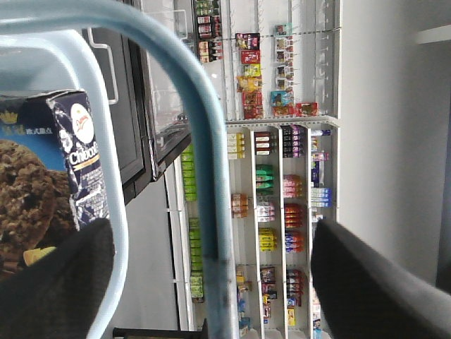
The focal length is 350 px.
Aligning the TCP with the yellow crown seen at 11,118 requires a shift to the left.
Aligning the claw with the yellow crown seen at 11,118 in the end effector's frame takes 10.7 centimetres to the left and 2.2 centimetres up.
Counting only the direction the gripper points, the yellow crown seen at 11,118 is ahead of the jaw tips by 7.8 centimetres.
